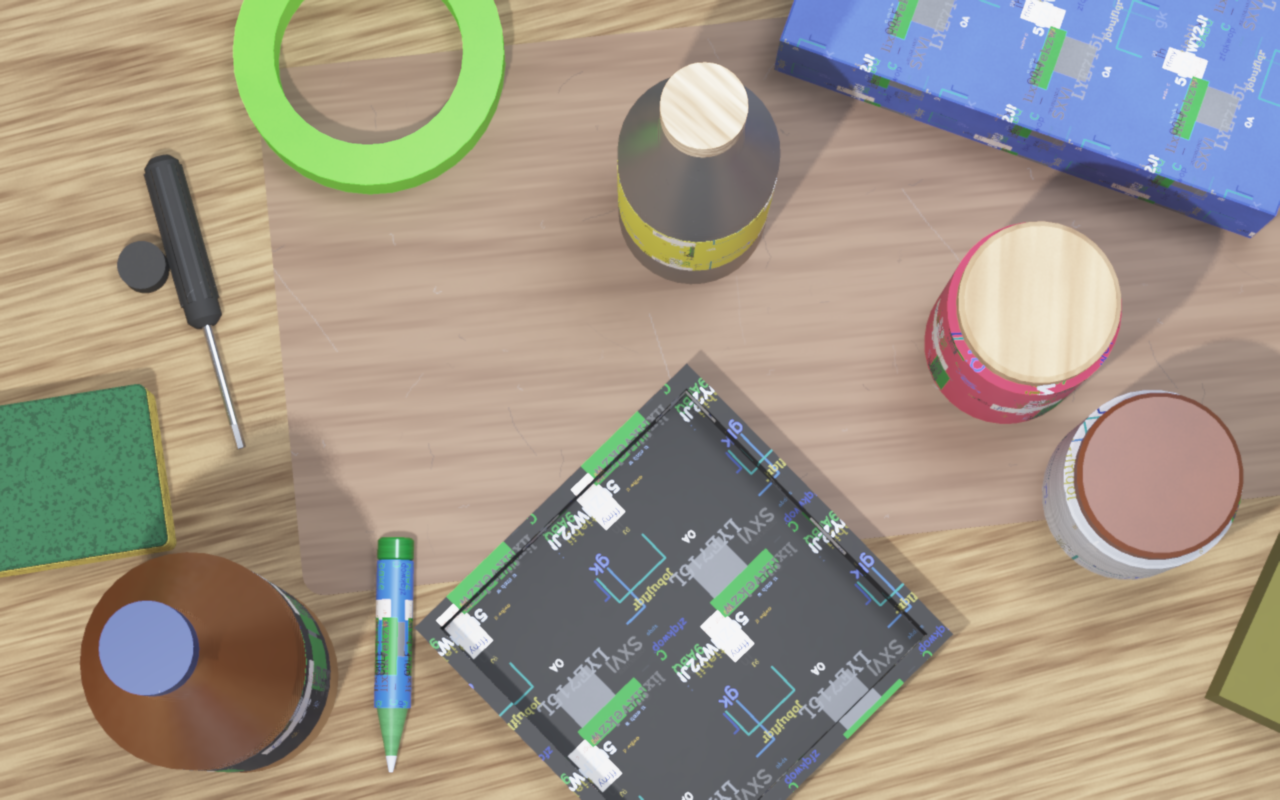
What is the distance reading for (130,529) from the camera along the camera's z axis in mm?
1457

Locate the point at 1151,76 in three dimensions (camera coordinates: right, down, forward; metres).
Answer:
(0.199, -0.126, 1.449)

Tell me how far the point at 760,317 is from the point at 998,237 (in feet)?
0.52

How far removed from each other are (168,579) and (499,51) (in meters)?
0.31

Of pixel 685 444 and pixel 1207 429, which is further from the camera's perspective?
pixel 685 444

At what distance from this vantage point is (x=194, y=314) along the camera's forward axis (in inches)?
58.50

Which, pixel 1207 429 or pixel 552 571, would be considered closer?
pixel 1207 429

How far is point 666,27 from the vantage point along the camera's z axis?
151.3cm

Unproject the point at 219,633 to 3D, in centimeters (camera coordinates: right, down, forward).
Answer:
(-14.2, 7.9, 125.4)

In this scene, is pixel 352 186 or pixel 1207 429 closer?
pixel 1207 429

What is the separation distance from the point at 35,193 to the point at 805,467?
33.0 centimetres

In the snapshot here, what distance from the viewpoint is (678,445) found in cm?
149.1

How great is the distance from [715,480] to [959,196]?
152 mm

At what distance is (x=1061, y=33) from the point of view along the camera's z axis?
4.760 ft

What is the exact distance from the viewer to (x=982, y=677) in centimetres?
148.6

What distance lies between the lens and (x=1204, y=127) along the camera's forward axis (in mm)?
1447

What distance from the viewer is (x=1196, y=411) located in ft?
4.58
